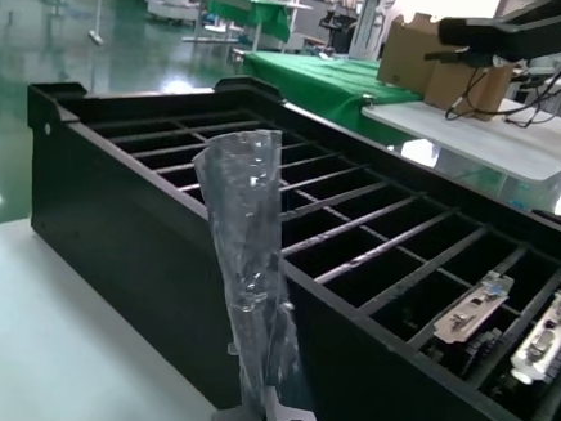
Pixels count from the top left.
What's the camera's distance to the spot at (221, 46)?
590.5 cm
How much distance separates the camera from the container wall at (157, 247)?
39.8 cm
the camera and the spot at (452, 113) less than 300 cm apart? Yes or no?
Yes
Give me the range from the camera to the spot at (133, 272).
42.9 cm
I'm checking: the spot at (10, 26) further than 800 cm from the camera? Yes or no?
No
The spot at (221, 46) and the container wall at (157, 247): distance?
587.0 cm
